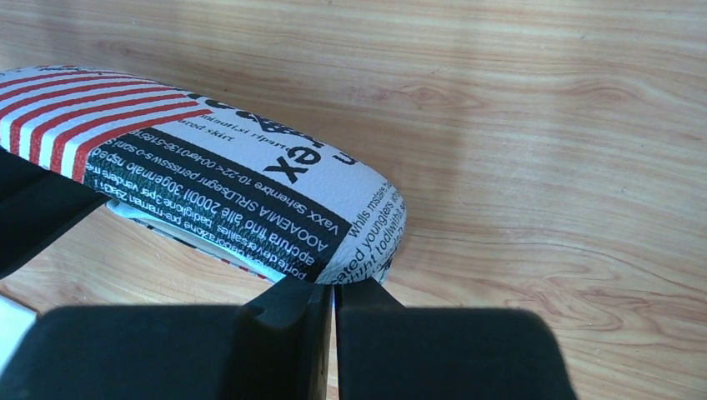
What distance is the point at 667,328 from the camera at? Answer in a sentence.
It's 14.5 cm away.
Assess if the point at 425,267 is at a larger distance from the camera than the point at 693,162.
yes
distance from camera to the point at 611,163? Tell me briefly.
Approximately 13.2 cm.
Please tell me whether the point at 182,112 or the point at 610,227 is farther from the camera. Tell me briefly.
The point at 610,227, by depth.
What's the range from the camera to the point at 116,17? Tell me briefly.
Close to 16.9 cm.
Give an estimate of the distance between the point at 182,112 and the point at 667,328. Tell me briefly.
Looks like 20.4 cm.
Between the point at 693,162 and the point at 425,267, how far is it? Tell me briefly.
Best guess: 10.5 cm.
